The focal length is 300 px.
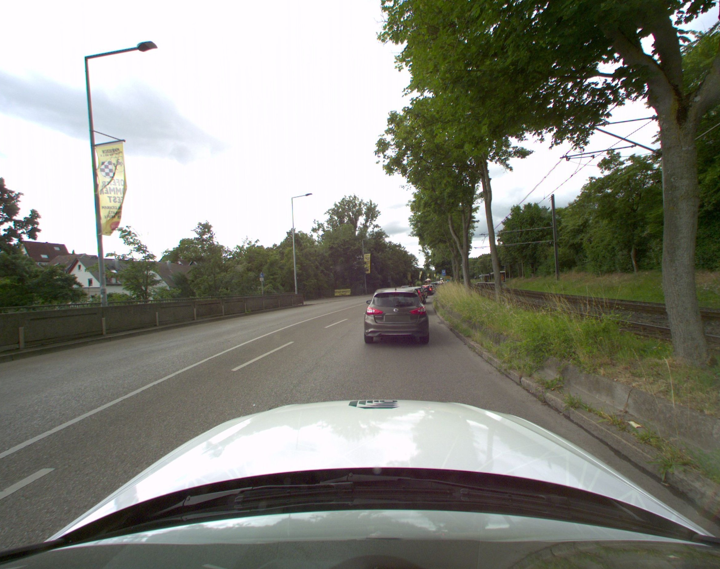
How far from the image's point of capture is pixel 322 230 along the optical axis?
7319 centimetres

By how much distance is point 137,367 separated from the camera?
6.03 meters

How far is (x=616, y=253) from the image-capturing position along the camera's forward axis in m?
24.7

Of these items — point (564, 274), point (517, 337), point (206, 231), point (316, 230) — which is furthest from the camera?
point (316, 230)

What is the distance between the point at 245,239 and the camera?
38081 millimetres

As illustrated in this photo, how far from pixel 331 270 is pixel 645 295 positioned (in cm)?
4154

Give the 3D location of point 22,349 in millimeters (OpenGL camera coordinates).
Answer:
(-8286, -1574, -7549)

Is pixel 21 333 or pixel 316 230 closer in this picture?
pixel 21 333

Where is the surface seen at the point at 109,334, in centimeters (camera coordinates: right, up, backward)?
(-804, -159, -979)

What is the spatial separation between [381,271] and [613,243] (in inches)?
1808

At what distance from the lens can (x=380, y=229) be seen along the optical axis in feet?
231

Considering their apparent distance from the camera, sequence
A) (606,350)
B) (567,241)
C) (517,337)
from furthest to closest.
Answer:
(567,241)
(517,337)
(606,350)

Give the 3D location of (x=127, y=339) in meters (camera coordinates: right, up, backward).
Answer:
(-7.41, -1.74, -9.72)

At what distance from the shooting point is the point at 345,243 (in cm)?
5369

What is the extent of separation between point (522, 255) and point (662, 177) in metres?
51.6

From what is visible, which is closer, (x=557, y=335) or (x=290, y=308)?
(x=557, y=335)

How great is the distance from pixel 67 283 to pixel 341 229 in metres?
47.8

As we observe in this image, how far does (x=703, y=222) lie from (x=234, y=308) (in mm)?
27501

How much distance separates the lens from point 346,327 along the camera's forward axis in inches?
447

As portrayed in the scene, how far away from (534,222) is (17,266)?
55555 mm

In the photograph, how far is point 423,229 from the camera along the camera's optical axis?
2563 centimetres

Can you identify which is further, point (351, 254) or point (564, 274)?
point (351, 254)

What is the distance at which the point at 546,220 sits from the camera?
45881 millimetres
